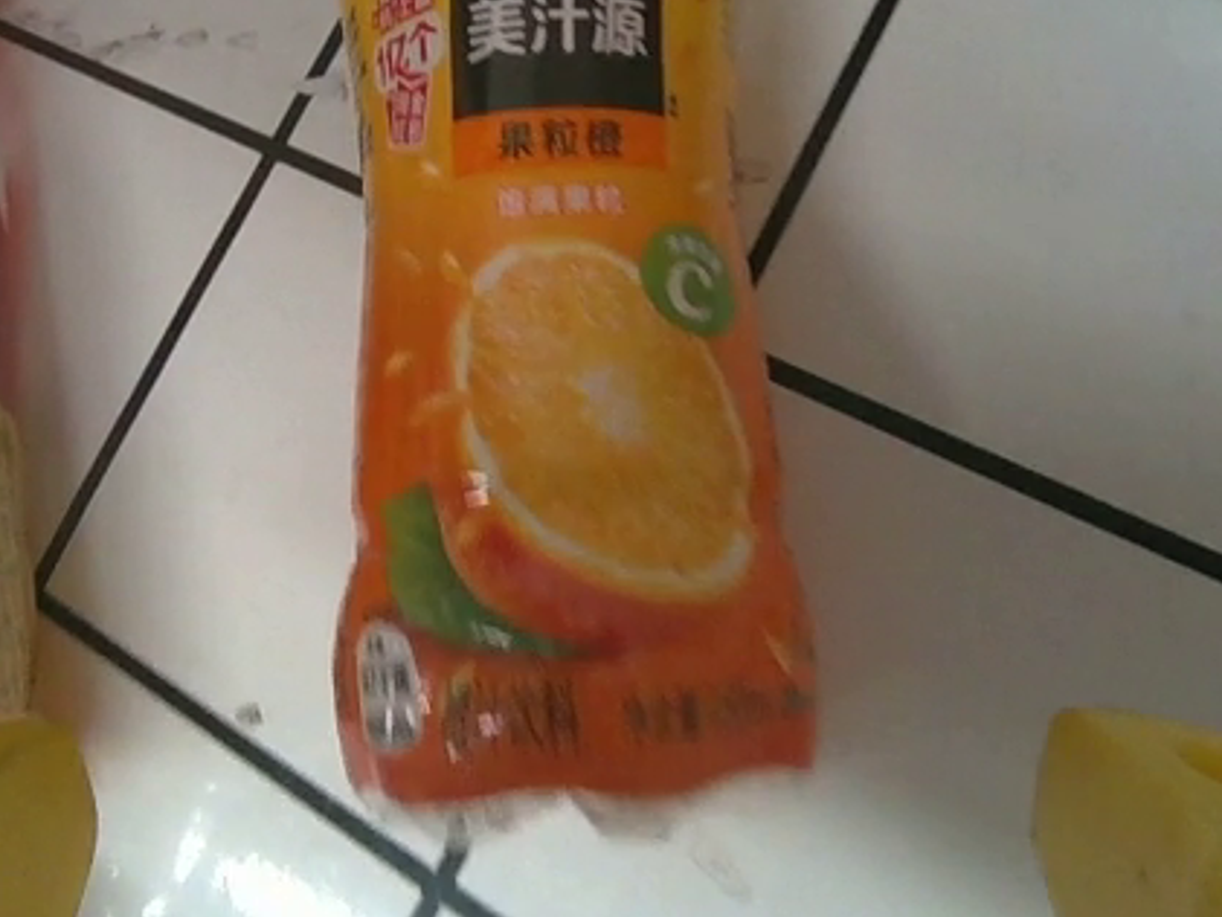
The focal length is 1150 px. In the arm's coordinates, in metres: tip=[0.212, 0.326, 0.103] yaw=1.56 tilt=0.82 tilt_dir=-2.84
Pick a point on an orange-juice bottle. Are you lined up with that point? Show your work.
Orange-juice bottle: at (579, 619)
Where the gripper would land if lowered straight down: (658, 762)
Gap right in the picture: about -0.008 m
Gap up in the picture: about 0.015 m
Picture right, in the arm's axes = (cos(yaw), sin(yaw)) = (cos(1.56), sin(1.56)) = (0.011, 1.000)
Picture up, in the arm's axes = (-sin(yaw), cos(yaw)) = (-1.000, 0.011)
Move = gap right * picture right + gap up * picture up = -0.008 * (0.011, 1.000) + 0.015 * (-1.000, 0.011) = (-0.015, -0.008) m
Target = tip + move = (0.212, 0.326) + (-0.015, -0.008) = (0.197, 0.318) m
Length of the move = sqrt((-0.015)^2 + (-0.008)^2) = 0.017 m
Lined up (within 0.02 m)? 0.017 < 0.02, so yes
